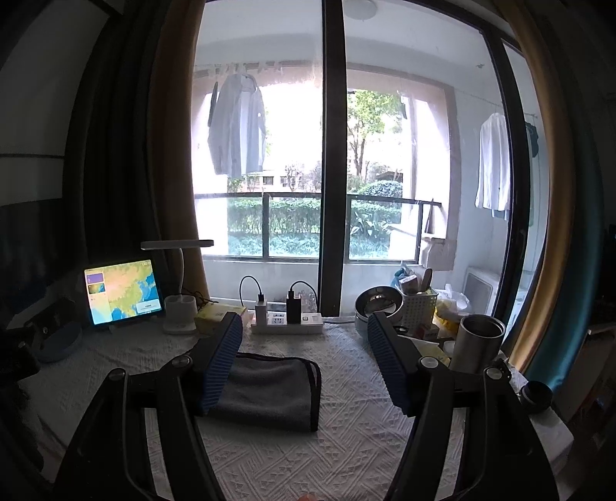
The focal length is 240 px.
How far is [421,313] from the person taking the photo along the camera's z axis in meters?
0.536

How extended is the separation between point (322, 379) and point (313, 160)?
0.632m

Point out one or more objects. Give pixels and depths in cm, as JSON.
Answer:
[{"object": "steel tumbler", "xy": [477, 343], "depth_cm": 27.7}, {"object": "towel", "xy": [269, 393], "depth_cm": 36.3}]

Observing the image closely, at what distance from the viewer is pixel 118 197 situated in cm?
55.0

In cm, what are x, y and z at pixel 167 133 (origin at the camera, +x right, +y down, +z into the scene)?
(-39.0, -33.5, 52.5)

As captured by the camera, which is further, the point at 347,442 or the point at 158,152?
the point at 158,152

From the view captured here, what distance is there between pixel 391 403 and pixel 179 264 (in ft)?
2.137

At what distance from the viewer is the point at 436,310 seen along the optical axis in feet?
1.758

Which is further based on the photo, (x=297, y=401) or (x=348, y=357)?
(x=348, y=357)

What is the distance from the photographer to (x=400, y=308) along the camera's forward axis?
1.624 feet

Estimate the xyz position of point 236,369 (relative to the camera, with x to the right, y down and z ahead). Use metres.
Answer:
(-0.136, 0.233, 0.418)

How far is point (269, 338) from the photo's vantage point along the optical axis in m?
0.563

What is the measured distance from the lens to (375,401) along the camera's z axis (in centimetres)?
34.6

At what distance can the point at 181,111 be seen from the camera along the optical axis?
50.2 centimetres

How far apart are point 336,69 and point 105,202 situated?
34.28 inches

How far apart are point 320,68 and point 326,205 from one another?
0.496m

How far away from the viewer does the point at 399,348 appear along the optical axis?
0.084 m

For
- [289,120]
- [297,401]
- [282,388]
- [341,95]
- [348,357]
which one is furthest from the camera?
[289,120]
